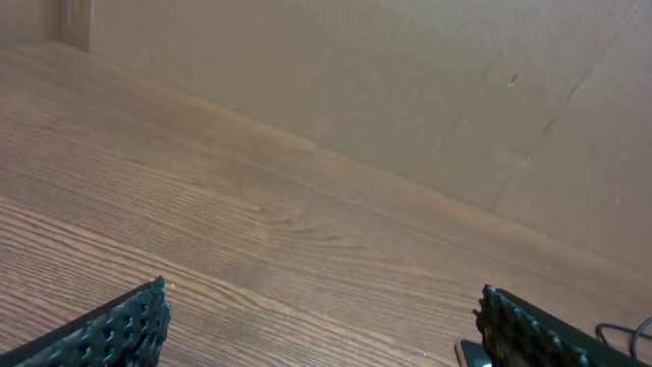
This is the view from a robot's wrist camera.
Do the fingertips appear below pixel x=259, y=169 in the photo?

Yes.

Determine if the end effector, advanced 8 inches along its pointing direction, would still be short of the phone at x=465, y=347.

No.

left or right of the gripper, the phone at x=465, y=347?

Right, as far as I can tell.

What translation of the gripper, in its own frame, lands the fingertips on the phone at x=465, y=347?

Shift 5.4 inches right, 8.5 inches down and 6.0 inches forward.

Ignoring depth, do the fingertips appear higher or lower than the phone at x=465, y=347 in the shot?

The fingertips are higher in the shot.

